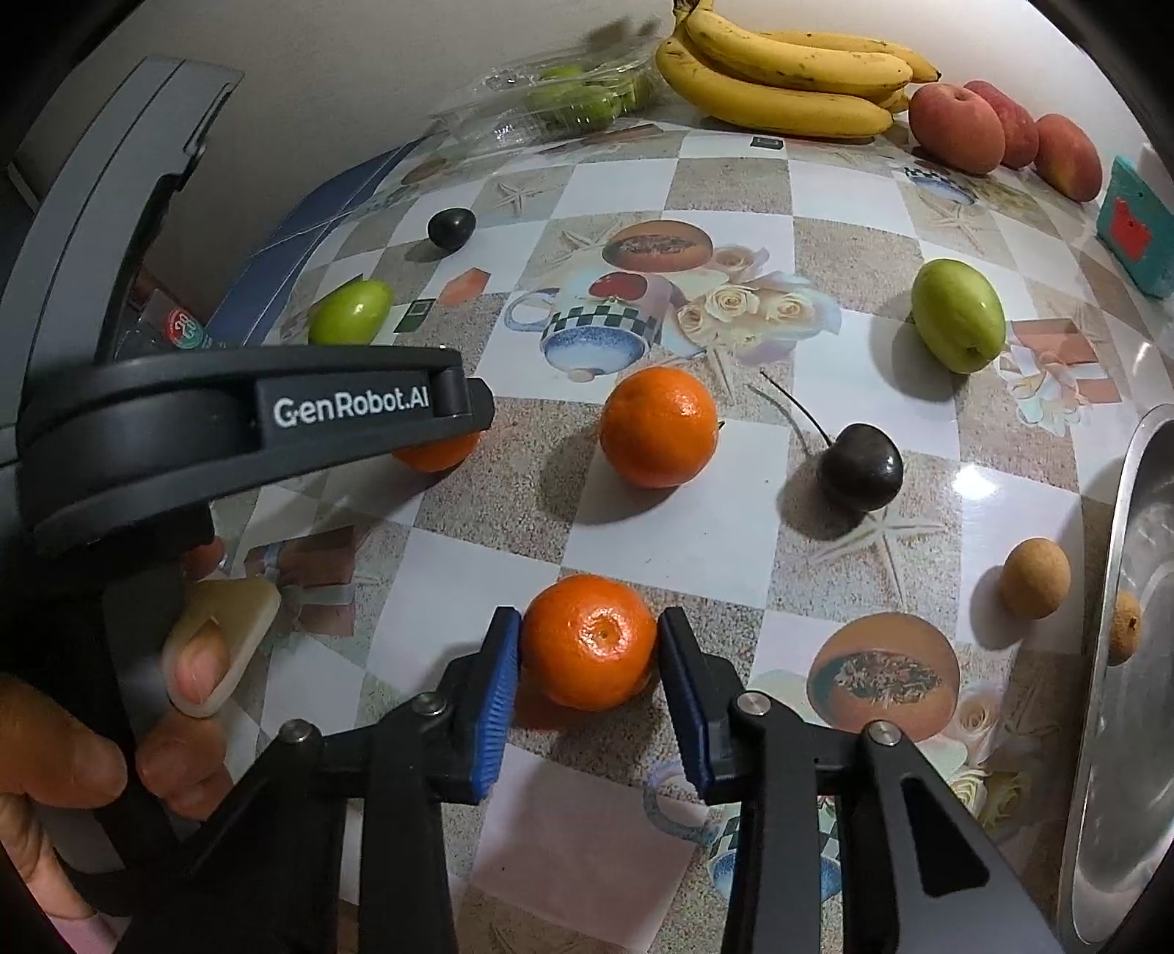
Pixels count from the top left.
1. Would shifting the green apple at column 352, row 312 a little to the right in the picture bring it closer to the orange at column 658, row 425 there?
yes
2. Of the statements the green apple is nearer or the orange at column 658, row 425 is nearer, regarding closeness to the lens, which one holds?
the orange is nearer
3. Looking at this photo's reflection in a mirror, which side of the picture is the green apple on, left or right?
right
4. To get the green apple sharp after focusing on the orange at column 658, row 425, would the focus have to move closer in?
no
